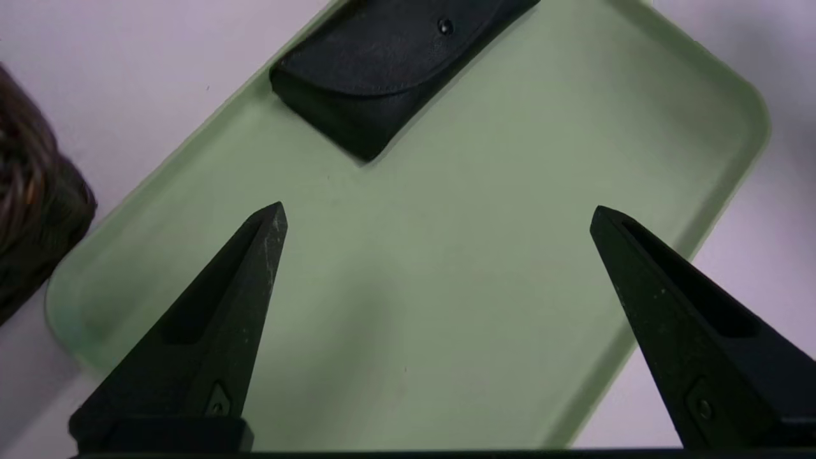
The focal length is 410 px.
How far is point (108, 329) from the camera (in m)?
0.217
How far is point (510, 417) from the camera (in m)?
0.227
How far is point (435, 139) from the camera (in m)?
0.254
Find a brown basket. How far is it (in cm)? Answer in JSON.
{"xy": [46, 196], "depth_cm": 14.0}
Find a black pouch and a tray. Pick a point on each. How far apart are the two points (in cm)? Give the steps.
Black pouch: pixel (364, 72), depth ~ 22.0 cm
Tray: pixel (449, 342), depth ~ 23.2 cm
Gap across the image ~ 15.5 cm
Depth gap = 23.2 - 22.0 = 1.2 cm
Distance = sqrt(gap across the image**2 + depth gap**2) = sqrt(15.5**2 + 1.2**2) = 15.5 cm
